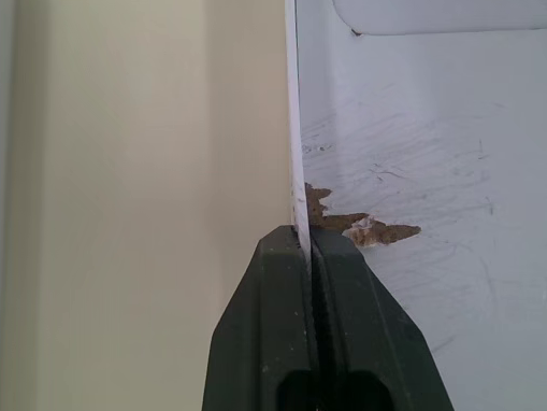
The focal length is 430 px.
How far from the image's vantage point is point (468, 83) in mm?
115

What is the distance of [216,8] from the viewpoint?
0.120 meters

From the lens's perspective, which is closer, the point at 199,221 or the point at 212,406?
the point at 212,406

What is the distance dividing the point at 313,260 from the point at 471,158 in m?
0.061

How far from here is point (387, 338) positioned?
6.4cm

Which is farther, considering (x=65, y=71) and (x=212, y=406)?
(x=65, y=71)

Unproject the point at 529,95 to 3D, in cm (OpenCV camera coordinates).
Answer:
(6.9, -3.0, 11.5)

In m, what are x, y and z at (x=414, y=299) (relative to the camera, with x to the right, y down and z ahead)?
(0.037, 0.025, 0.112)

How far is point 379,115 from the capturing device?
0.375 ft

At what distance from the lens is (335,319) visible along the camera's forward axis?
0.218ft

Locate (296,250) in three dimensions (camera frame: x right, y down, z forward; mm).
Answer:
(4, 8, 80)

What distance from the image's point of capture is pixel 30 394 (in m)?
0.118

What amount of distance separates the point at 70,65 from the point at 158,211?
0.051 m

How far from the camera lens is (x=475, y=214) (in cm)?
11.3

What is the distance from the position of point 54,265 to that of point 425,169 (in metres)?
0.106

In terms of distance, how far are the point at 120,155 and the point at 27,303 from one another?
0.050 meters

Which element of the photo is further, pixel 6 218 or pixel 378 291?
pixel 6 218

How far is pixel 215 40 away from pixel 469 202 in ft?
0.270

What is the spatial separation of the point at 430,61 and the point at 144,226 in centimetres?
9.0

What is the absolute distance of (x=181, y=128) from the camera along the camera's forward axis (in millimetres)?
118

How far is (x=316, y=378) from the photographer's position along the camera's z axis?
6.2cm
